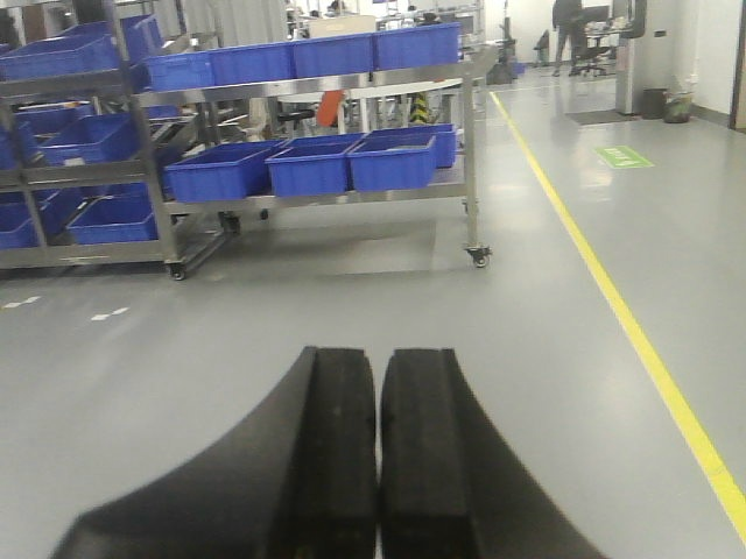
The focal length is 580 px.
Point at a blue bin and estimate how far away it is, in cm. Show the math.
Position in the image: (431, 46)
Edge pixels: (375, 50), (458, 42)
Size in pixels = sqrt((458 - 375)^2 + (50 - 42)^2) = 83 px
True size: about 31.3 cm
Depth = focal length * true size / size in pixels = 580 * 31.3 / 83 = 218.7 cm
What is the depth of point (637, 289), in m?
2.26
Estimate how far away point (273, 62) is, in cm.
230.8
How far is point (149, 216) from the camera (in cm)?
265.8
